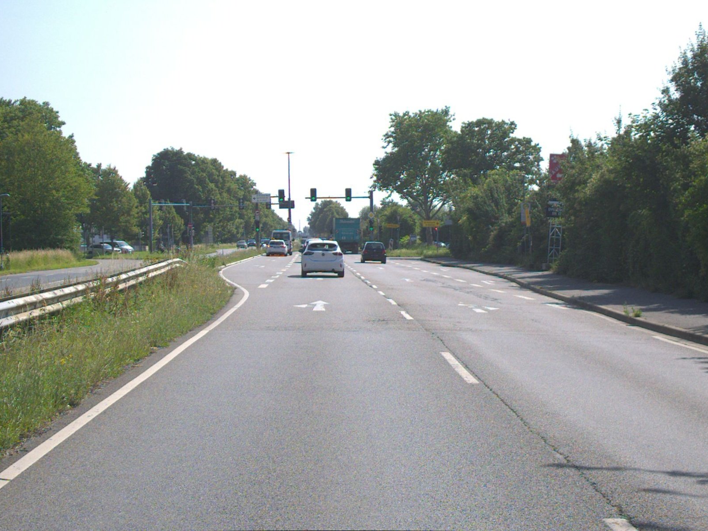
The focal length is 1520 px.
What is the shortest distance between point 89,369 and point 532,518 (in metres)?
7.17

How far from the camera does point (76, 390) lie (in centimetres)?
1315

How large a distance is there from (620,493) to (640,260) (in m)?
40.0

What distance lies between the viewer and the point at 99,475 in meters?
10.0

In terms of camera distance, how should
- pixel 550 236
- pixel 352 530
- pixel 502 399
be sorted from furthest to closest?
pixel 550 236, pixel 502 399, pixel 352 530

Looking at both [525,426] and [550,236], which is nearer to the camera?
[525,426]

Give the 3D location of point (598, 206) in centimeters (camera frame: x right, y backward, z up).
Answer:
(889, -5515, 211)

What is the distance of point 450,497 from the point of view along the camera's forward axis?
29.9ft

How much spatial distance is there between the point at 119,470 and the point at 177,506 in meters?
1.35

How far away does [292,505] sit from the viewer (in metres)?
8.80

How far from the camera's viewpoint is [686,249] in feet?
128

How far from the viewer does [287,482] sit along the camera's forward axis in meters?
9.65

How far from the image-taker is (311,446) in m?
11.2

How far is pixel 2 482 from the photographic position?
31.2ft

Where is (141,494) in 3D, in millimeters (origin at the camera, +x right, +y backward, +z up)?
(-1274, -9087, -1370)

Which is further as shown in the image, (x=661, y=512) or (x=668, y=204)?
(x=668, y=204)

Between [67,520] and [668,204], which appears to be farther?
[668,204]

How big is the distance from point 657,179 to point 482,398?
86.3ft

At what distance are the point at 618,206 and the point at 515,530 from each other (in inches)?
1667

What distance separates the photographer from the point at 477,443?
456 inches

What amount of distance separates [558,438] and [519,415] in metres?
1.54

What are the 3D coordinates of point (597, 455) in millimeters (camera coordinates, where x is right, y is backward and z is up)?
(1744, -10924, -1359)

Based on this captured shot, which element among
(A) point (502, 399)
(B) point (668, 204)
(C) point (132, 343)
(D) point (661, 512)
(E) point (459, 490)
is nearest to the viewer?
(D) point (661, 512)
